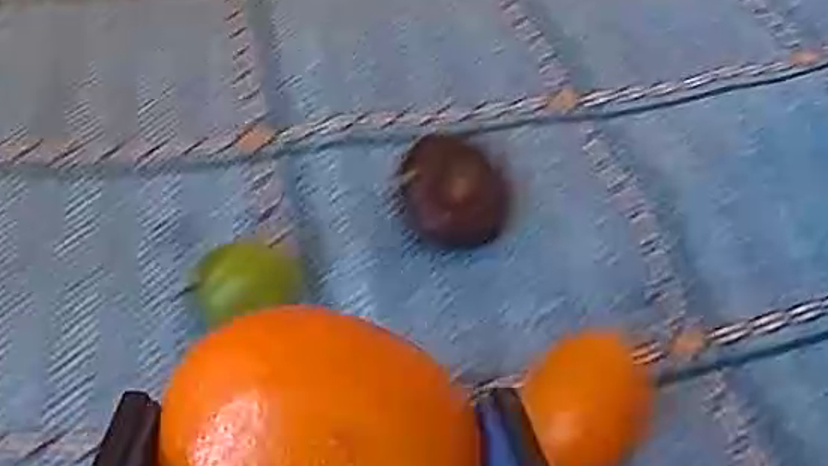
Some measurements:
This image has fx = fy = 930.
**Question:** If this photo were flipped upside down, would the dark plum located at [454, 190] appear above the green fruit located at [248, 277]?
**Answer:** no

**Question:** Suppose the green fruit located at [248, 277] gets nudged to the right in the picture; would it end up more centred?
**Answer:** yes

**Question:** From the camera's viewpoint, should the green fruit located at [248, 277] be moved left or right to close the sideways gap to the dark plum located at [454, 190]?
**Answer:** right

